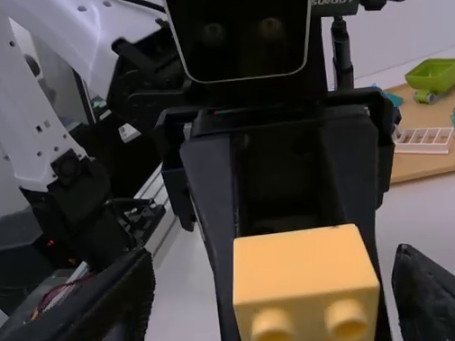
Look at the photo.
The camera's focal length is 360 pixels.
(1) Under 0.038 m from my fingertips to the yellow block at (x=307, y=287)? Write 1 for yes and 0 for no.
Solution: 1
